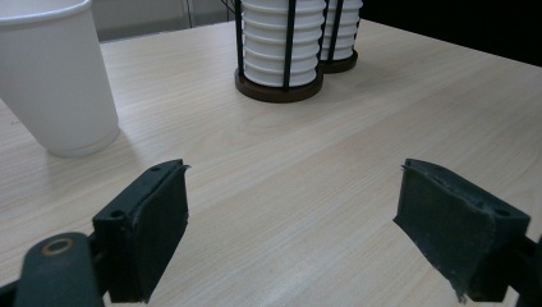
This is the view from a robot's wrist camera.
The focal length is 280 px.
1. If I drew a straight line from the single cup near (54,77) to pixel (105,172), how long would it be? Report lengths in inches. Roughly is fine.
It comes to 3 in.
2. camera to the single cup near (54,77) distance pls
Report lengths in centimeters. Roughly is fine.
Estimated at 18 cm.
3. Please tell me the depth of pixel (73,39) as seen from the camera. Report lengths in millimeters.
182 mm from the camera.
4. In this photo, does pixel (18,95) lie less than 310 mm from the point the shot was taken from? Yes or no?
Yes.
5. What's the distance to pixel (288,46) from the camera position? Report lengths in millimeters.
It's 268 mm away.
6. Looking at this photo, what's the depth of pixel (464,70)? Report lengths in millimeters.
Depth: 378 mm.
